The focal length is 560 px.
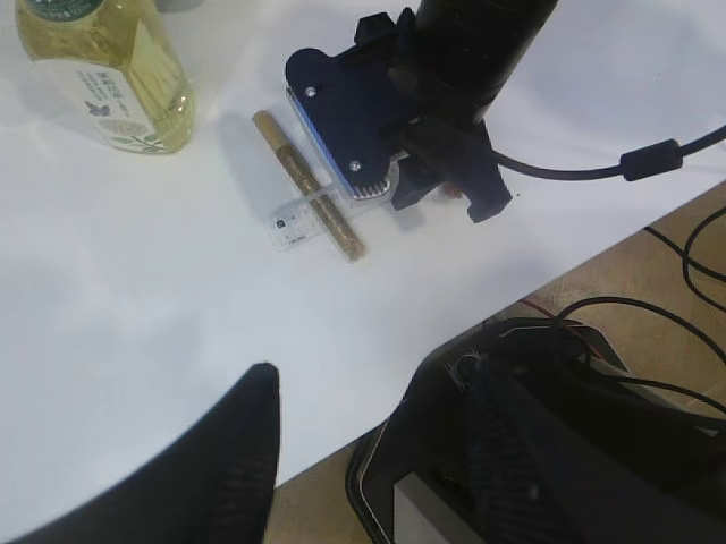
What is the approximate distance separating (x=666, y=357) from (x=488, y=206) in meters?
1.133

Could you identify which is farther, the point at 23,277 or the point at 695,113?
the point at 695,113

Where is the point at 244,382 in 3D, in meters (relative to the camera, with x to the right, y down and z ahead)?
(-0.023, 0.025, 0.108)

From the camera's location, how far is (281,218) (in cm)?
40.3

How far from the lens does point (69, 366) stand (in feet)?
1.220

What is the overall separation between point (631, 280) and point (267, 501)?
1287 millimetres

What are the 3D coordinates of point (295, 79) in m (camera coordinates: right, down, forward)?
(-0.033, -0.083, 0.268)

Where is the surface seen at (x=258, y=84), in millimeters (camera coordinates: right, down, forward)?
(-80, -127, 422)

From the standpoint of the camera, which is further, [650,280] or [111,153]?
[650,280]

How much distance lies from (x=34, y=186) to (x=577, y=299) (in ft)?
3.592

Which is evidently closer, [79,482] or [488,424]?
[488,424]

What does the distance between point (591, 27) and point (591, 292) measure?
0.879 m

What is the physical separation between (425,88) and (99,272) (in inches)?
10.23

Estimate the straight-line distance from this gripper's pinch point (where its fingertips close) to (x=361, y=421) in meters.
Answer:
0.273

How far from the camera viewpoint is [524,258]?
412 millimetres

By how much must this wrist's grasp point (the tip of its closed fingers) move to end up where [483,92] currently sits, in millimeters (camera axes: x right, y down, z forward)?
(54, -107, 144)

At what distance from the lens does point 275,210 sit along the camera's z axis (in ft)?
1.325

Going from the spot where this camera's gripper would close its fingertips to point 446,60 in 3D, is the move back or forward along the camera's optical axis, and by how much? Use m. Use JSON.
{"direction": "forward", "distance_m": 0.132}

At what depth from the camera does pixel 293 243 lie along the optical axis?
400 millimetres

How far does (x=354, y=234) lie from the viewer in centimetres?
40.2

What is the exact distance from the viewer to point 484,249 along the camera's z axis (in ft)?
1.347

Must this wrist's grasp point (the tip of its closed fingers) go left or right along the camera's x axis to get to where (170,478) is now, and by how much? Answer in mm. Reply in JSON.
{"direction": "left", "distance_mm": 28}

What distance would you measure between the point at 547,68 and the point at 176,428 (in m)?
0.382

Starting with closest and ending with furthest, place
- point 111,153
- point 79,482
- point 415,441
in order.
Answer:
point 79,482, point 111,153, point 415,441

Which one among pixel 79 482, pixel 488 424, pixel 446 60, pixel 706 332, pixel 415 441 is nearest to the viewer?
pixel 488 424

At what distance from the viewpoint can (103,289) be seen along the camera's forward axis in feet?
1.258

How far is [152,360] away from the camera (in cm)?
37.7
